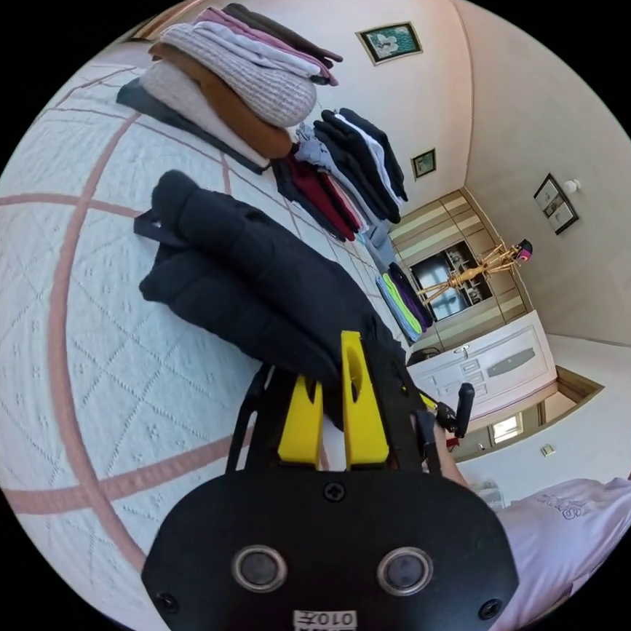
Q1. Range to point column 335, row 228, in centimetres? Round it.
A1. Around 81cm.

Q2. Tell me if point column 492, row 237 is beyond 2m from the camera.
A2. yes

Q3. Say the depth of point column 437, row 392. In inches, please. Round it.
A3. Roughly 100in.

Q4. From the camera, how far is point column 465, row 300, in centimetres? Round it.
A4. About 405cm.

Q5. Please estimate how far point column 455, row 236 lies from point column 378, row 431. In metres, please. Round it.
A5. Somewhere around 5.50m.

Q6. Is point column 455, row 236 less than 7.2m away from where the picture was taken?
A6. yes

